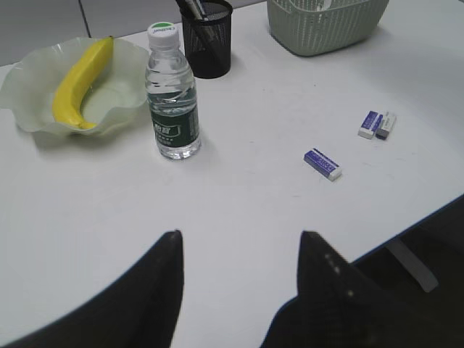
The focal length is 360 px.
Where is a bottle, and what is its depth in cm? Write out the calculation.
Location: (170, 80)
Opposite edges: (147, 92), (195, 88)
Apparent size = √((195 - 147)² + (92 - 88)²) = 48 px
Physical size ≈ 5.5 cm
Depth = focal length × physical size / apparent size = 360 × 5.5 / 48 = 41.2 cm
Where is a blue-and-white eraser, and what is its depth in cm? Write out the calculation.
Location: (315, 157)
Opposite edges: (307, 152), (338, 175)
Apparent size = √((338 - 307)² + (175 - 152)²) = 39 px
Physical size ≈ 4.9 cm
Depth = focal length × physical size / apparent size = 360 × 4.9 / 39 = 45.2 cm
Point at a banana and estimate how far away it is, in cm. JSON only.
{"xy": [69, 93], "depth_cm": 51.0}
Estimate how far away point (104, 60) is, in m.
0.563
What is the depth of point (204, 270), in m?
0.375
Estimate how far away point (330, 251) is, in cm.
10.2
